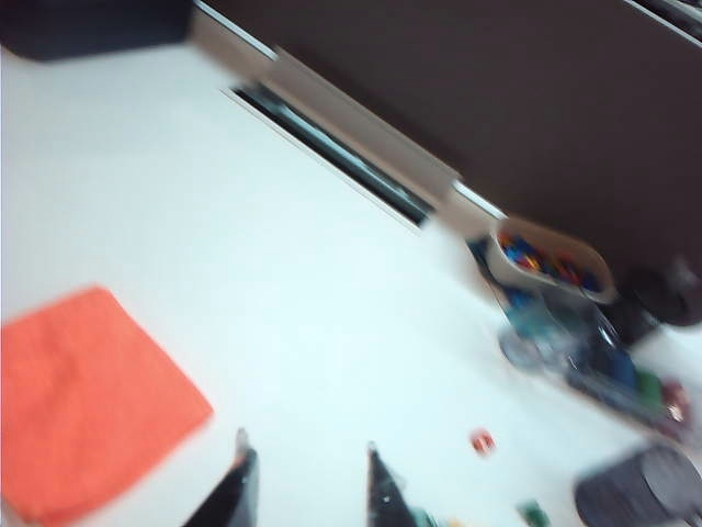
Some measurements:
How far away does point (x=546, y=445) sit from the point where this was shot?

56.6 cm.

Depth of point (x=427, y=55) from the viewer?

72.5 cm.

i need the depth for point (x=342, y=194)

72.3 cm.

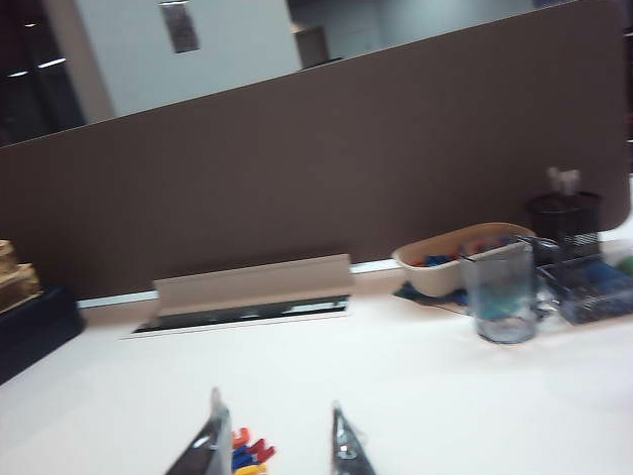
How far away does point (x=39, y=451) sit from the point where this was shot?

51.2 cm.

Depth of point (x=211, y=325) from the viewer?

73.1 cm.

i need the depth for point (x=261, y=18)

227.5 cm.

